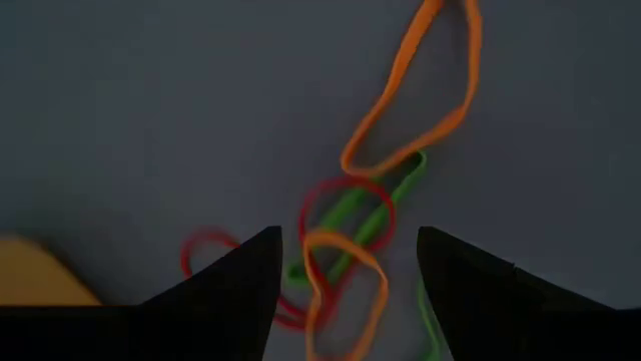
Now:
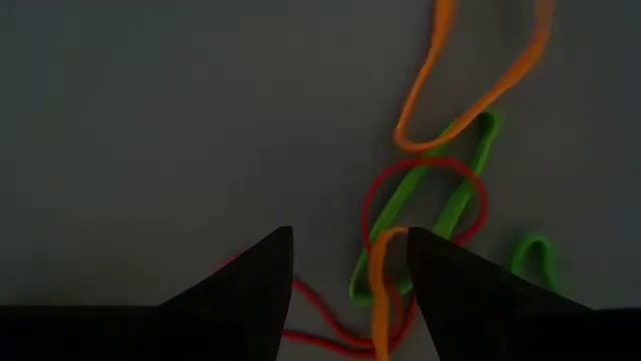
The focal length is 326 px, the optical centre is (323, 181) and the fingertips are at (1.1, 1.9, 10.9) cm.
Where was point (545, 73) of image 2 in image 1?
[469, 130]
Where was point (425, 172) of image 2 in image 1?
[359, 195]
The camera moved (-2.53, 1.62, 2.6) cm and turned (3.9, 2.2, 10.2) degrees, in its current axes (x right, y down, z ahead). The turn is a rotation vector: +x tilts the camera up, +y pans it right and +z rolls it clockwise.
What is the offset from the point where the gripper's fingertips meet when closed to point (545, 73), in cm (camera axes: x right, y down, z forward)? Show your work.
Match in image 1: (469, 130)
Lens distortion: small
With the camera's turn undone = (469, 130) rotated by (-3.9, -2.2, -10.2) degrees = (444, 130)
Disparity in x = 444 - 545 = -101 px
Pixels from centre = 444 - 323 = 121 px
Depth = (focal length * move right - pixels from centre * move ahead) / disparity = (326 * (-2.53) - 121 * 2.6) / (-101) = (-824.78 - 314.6) / (-101) = -1139.38 / (-101) = 11.3 cm
Right of the camera = (x - centre x) * depth / focal length = (545 - 323) * 11.3 / 326 = 7.7 cm
Down from the camera = (y - centre y) * depth / focal length = (73 - 181) * 11.3 / 326 = -3.7 cm
Offset = (right, down, depth) - fingertips = (7.7, -3.7, 11.3) - (1.1, 1.9, 10.9) = (6.6, -5.6, 0.4) cm
Between the fingers? no
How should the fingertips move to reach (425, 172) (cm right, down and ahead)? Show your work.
Match in image 1: (359, 195)
Lens distortion: small
With the camera's turn undone = (359, 195) rotated by (-3.9, -2.2, -10.2) degrees = (350, 212)
Disparity in x = 350 - 425 = -75 px
Pixels from centre = 350 - 323 = 27 px
Depth = (focal length * move right - pixels from centre * move ahead) / disparity = (326 * (-2.53) - 27 * 2.6) / (-75) = (-824.78 - 70.2) / (-75) = -894.98 / (-75) = 11.9 cm
Right of the camera = (x - centre x) * depth / focal length = (425 - 323) * 11.9 / 326 = 3.7 cm
Down from the camera = (y - centre y) * depth / focal length = (172 - 181) * 11.9 / 326 = -0.3 cm
Offset = (right, down, depth) - fingertips = (3.7, -0.3, 11.9) - (1.1, 1.9, 10.9) = (2.6, -2.2, 1.0) cm
Between the fingers? no
